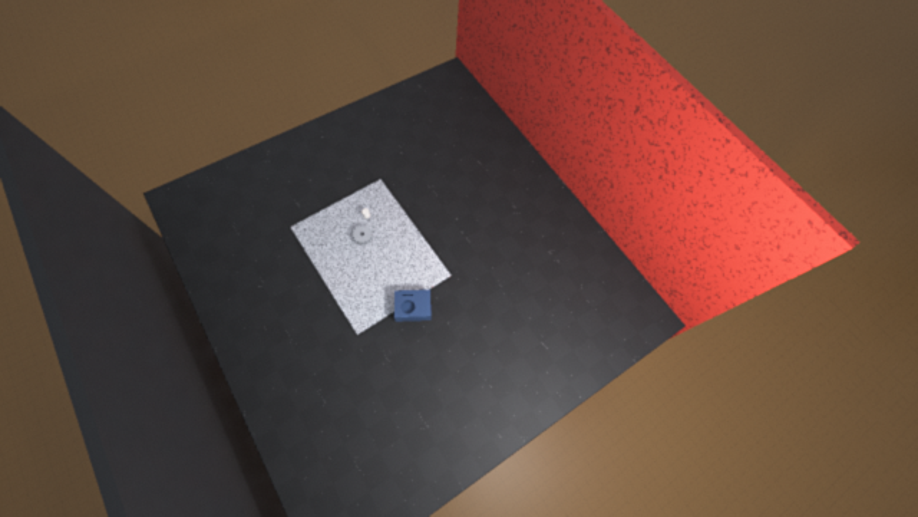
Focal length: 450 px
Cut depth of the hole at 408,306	1.5 centimeters
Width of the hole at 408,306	3.5 centimeters
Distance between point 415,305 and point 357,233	26.0 centimeters
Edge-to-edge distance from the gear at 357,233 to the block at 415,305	16.4 centimeters
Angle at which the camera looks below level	66 deg
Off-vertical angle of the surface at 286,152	90 deg
